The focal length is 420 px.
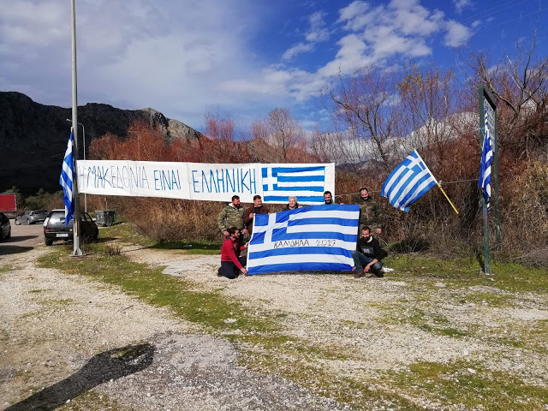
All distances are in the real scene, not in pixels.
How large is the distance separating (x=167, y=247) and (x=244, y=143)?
7.65 m

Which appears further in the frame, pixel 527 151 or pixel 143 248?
pixel 143 248

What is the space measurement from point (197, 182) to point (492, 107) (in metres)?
7.97

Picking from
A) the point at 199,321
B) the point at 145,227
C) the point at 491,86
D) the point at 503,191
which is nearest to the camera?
the point at 199,321

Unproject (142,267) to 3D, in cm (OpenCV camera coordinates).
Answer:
(-340, 160, 1077)

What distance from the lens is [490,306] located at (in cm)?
629

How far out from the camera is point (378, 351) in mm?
4664

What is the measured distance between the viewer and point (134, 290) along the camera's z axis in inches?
318

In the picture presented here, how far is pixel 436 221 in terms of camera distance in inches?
438

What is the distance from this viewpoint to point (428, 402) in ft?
11.5

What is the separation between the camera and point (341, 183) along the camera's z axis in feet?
43.0

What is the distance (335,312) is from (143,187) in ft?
28.6

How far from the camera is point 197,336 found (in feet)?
17.6

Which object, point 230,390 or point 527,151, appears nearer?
point 230,390

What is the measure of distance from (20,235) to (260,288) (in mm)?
23070

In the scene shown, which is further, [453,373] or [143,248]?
[143,248]

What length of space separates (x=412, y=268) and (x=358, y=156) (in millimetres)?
5544

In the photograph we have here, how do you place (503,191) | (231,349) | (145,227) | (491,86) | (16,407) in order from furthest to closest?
(145,227)
(491,86)
(503,191)
(231,349)
(16,407)

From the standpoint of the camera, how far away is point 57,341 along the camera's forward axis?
5.35m

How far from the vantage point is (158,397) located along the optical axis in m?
3.74

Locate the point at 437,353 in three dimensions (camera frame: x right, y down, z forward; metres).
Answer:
(1.79, 1.62, 4.56)

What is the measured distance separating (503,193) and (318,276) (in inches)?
211

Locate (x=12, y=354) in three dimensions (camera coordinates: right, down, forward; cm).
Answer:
(-307, 176, 489)
